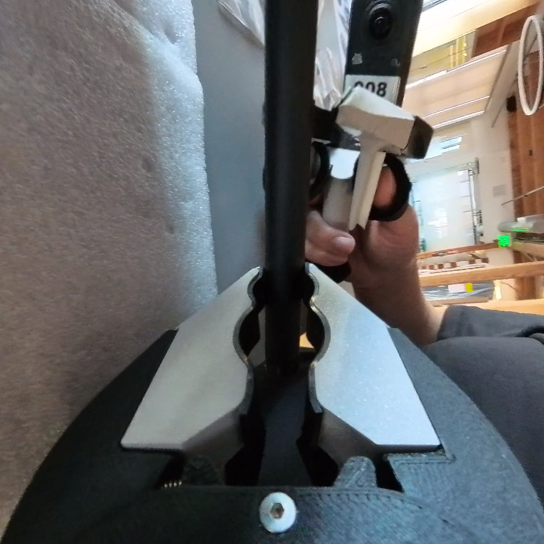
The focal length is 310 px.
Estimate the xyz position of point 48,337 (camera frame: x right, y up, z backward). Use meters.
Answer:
(-0.063, -0.019, -0.090)

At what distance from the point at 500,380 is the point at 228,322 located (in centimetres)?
23.0

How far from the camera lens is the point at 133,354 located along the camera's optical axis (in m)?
0.111

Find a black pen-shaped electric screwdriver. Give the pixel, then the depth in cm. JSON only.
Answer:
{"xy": [289, 128], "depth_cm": 10.6}

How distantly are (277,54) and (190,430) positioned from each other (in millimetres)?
107

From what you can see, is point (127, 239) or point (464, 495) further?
point (127, 239)

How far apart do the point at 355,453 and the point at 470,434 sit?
25 millimetres

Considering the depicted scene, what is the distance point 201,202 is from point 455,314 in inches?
11.91

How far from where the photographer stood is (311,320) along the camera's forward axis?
104mm

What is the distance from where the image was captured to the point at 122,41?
5.09 inches

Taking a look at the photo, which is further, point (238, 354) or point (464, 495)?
point (238, 354)

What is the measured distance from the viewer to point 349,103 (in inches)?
4.56

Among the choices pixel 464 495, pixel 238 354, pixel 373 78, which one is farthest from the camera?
pixel 373 78

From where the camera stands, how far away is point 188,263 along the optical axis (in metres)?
0.141

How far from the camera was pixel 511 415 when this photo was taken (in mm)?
195

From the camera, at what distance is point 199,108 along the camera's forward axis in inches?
6.45

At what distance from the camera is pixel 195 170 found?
0.512 ft

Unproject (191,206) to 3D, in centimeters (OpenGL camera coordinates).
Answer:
(-3.7, 3.0, -15.0)
